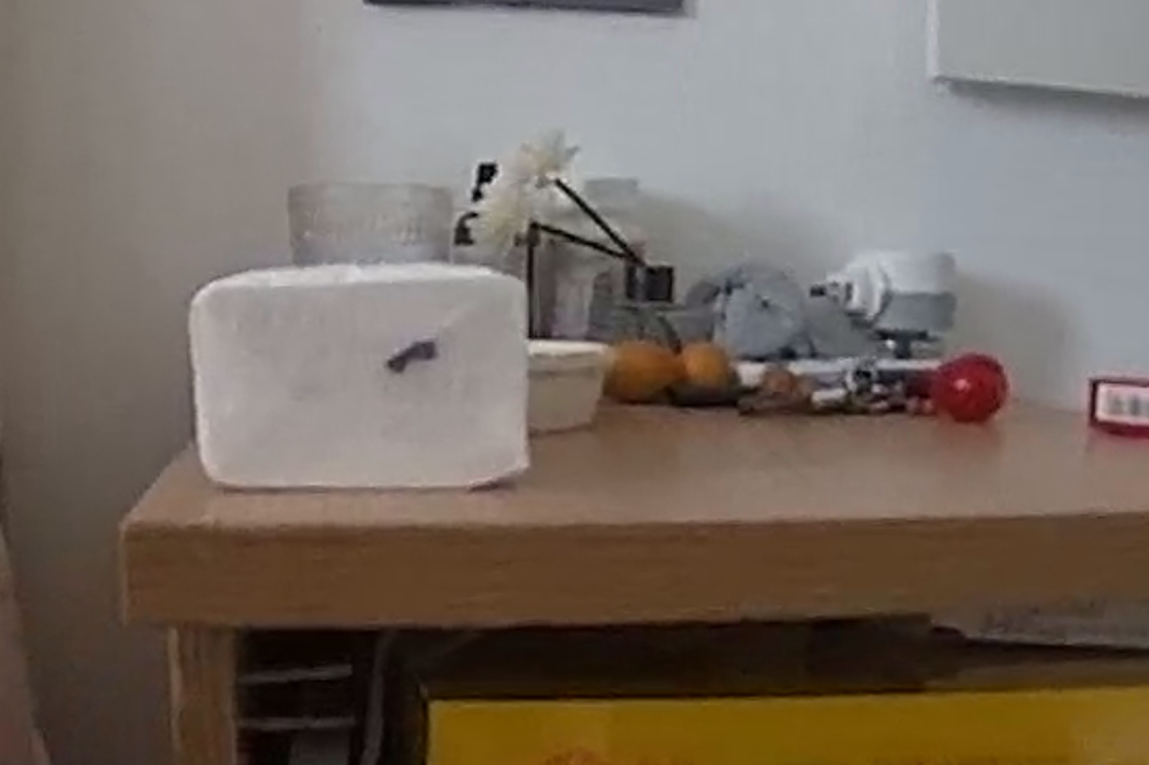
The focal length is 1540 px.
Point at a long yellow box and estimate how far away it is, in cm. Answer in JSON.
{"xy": [836, 745], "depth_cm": 43.6}
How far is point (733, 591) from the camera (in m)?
0.374
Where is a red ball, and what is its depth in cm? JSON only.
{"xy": [971, 386], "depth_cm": 63.4}
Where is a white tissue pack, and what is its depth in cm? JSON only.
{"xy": [363, 376], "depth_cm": 40.7}
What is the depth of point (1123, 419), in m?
0.589
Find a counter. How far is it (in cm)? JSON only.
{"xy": [785, 517], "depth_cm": 38.2}
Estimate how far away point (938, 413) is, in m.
0.650
